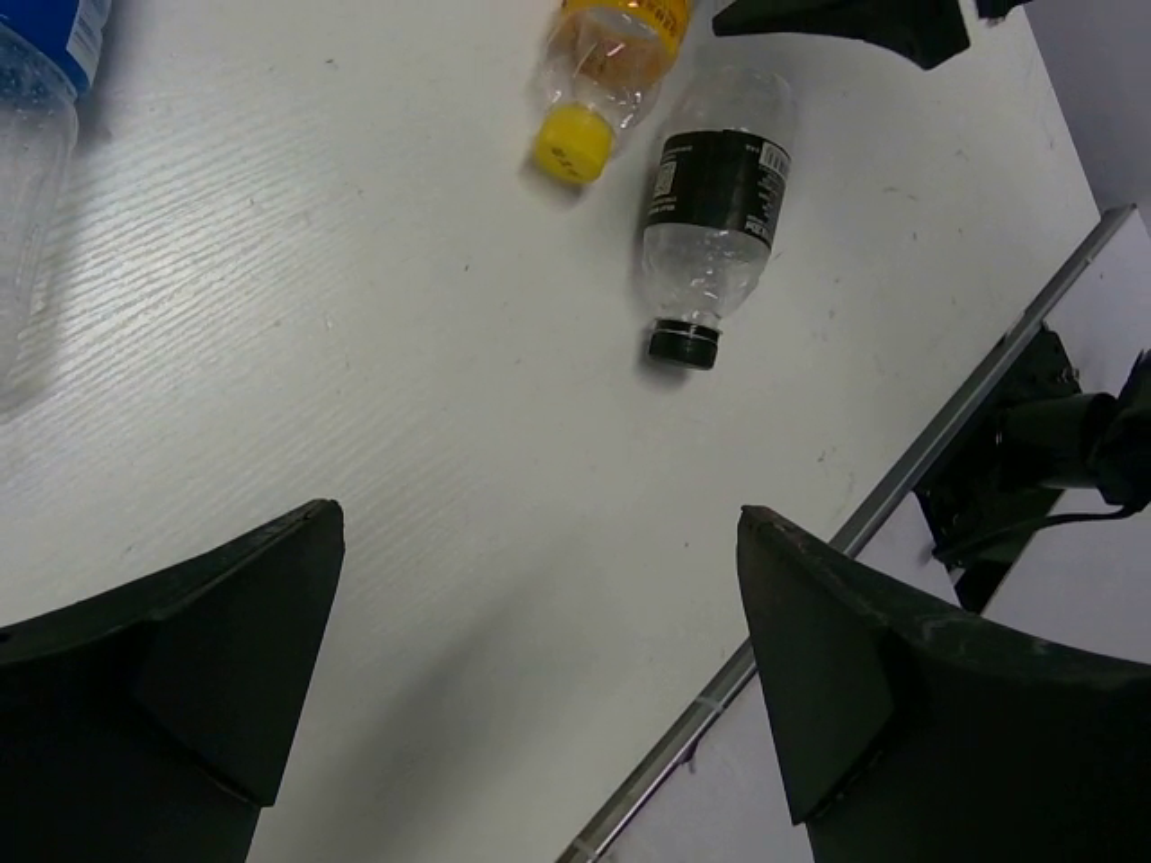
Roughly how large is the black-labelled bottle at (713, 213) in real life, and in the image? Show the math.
Physical span ~ 13.4 cm
Opposite edges: (680, 363), (746, 68)
Span in the image = sqrt((746 - 680)**2 + (363 - 68)**2) = 302 px
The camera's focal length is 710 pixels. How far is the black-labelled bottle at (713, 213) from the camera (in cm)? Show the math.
Depth = focal length * physical span / span in the image = 710 * 13.4 / 302 = 31.5 cm
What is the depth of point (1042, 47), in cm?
56.5
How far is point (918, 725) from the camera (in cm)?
7.2
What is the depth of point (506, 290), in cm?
31.9
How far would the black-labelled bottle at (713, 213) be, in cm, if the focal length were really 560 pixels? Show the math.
Depth = focal length * physical span / span in the image = 560 * 13.4 / 302 = 24.8 cm
